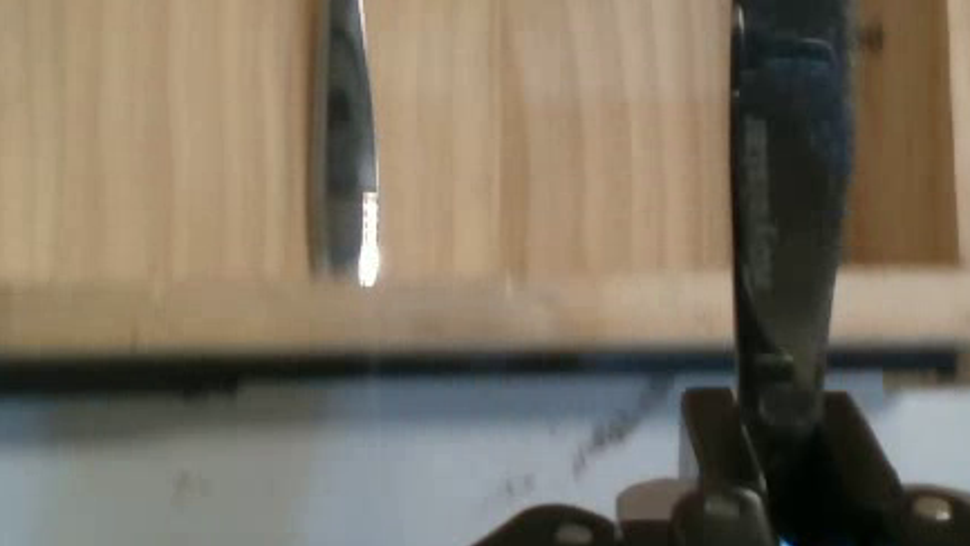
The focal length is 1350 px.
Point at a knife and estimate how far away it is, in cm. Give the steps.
Pixel: (789, 113)
Opposite edges: (731, 92), (850, 92)
Size in the image = 850 − 731 = 119 px
Real size ≈ 1.5 cm
Depth = focal length × real size ÷ size in the image = 1350 × 1.5 ÷ 119 = 17.0 cm
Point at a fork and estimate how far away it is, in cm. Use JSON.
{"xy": [346, 48], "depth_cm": 39.8}
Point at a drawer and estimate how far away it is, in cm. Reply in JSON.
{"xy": [99, 23], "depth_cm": 39.8}
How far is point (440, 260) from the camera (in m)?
0.40
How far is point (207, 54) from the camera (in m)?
0.40
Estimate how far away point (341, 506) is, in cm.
40.0
